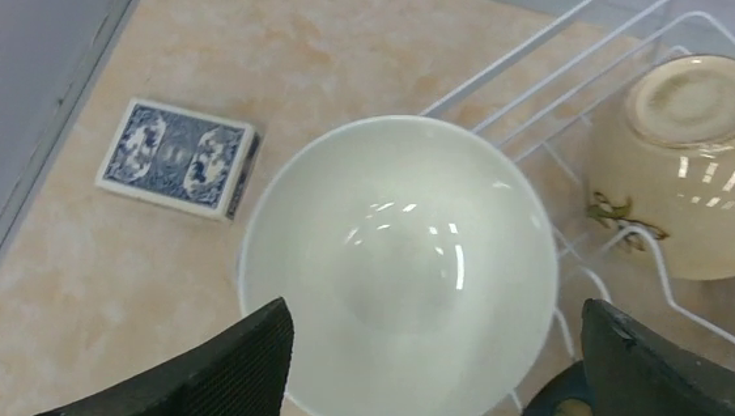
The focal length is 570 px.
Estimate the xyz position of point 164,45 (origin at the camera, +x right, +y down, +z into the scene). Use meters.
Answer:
(-0.144, -0.116, 0.432)

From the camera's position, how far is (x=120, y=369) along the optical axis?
0.36 m

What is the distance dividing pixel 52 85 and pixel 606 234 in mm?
409

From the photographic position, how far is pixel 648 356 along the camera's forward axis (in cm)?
9.6

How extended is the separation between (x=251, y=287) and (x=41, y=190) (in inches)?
10.57

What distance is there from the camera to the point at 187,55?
0.43m

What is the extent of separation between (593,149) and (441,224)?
0.325ft

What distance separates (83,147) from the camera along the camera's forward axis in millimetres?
417

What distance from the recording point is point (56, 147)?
43.6 cm

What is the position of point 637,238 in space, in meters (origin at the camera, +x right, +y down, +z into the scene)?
(0.129, 0.014, 0.256)

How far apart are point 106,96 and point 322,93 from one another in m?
0.15

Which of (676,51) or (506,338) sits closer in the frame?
(506,338)

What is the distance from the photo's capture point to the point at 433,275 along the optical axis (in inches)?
9.51

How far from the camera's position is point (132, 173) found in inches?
15.04

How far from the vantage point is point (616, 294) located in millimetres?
324

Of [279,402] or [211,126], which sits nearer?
[279,402]

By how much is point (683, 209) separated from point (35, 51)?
44.1 cm

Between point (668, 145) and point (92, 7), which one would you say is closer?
point (668, 145)

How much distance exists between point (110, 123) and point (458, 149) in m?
0.29

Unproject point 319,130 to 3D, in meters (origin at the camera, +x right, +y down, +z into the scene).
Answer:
(-0.030, -0.052, 0.390)

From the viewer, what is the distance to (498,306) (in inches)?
8.83

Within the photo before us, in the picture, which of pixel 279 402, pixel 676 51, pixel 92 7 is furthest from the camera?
pixel 92 7

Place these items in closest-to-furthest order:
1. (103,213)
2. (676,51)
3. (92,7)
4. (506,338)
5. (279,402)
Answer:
(279,402), (506,338), (676,51), (103,213), (92,7)
